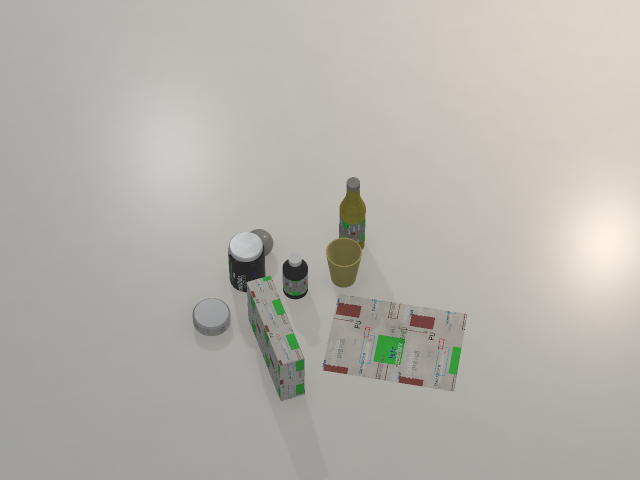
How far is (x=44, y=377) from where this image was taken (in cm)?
425.5

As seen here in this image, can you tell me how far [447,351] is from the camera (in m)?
4.298

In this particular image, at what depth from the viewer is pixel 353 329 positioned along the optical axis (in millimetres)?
4332

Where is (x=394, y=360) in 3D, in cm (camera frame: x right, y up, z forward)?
(16.6, -26.9, 428.3)

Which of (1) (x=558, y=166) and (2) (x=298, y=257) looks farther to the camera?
(1) (x=558, y=166)

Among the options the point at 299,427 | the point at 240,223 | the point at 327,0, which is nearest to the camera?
the point at 299,427

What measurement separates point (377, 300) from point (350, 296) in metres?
0.062

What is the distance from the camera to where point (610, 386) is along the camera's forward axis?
4.244 meters

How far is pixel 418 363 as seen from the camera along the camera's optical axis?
14.038 ft

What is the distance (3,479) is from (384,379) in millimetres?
857

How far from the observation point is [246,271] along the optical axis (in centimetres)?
431.8

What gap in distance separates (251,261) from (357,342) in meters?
0.300

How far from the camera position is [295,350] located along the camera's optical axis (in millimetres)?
4123

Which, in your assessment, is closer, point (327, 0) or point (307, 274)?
point (307, 274)

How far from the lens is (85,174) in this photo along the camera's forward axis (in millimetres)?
4594

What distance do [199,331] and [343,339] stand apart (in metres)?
0.324

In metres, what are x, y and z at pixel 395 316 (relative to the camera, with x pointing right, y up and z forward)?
(0.171, -0.173, 4.353)
